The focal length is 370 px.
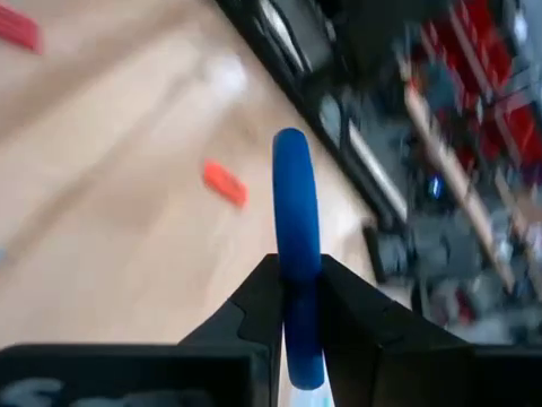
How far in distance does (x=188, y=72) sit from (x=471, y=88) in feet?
14.038

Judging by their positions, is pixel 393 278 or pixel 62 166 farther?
pixel 393 278

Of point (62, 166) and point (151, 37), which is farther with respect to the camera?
point (151, 37)

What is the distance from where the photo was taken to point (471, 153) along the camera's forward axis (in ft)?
12.952

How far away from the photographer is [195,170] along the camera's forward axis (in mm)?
312

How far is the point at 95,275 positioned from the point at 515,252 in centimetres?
355.2

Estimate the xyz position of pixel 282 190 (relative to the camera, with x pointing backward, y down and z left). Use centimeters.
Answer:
(-8.3, -0.3, -0.3)

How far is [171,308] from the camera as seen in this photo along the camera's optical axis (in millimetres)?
240

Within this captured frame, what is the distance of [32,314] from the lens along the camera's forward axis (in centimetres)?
17.4

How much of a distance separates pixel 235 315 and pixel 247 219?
27.7 cm

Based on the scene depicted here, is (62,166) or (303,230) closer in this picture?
(303,230)

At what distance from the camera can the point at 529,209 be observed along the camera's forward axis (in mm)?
3580

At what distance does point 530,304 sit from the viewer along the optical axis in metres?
3.240

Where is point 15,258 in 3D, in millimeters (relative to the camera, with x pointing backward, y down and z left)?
(-178, 27, 128)

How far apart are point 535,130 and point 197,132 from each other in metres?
4.687

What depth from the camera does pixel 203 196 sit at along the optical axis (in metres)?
0.307

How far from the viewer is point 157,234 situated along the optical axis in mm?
254
